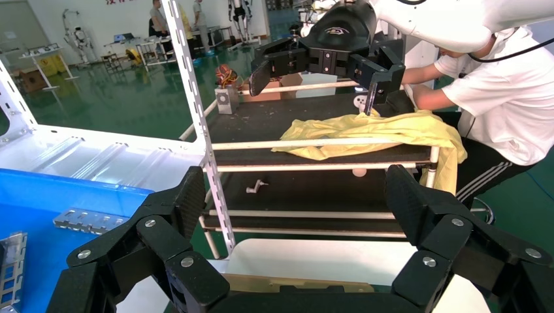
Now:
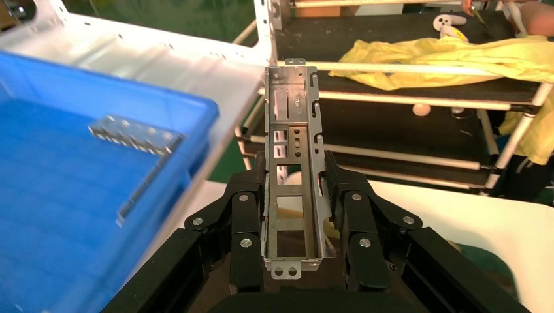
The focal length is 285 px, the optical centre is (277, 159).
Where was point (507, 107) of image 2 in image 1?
[414, 165]
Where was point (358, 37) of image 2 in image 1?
[296, 117]
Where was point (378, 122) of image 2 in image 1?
[324, 185]
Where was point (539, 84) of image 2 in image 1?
[430, 147]
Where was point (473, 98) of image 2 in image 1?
[388, 161]
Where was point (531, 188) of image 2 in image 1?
hidden
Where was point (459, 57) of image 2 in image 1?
[369, 130]
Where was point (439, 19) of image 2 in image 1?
[357, 99]
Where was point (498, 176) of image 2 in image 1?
hidden
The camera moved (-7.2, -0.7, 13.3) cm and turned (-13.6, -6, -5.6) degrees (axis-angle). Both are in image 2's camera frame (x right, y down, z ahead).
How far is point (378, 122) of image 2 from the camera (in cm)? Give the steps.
In image 1: (324, 185)
Lens distortion: small
Corrected for the turn = (324, 185) rotated by (13.6, 6, 5.6) degrees = (356, 123)
Disparity in x = 356 - 378 = -22 px
Pixels from centre = 356 - 277 = 79 px
Depth = (focal length * move right - pixels from centre * move ahead) / disparity = (285 * (-7.2) - 79 * 13.3) / (-22) = (-2052 - 1050.7) / (-22) = -3102.7 / (-22) = 141.0 cm
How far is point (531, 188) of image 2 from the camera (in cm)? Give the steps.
In image 1: hidden, so can't triangulate
Depth by eye: about 102.0 cm
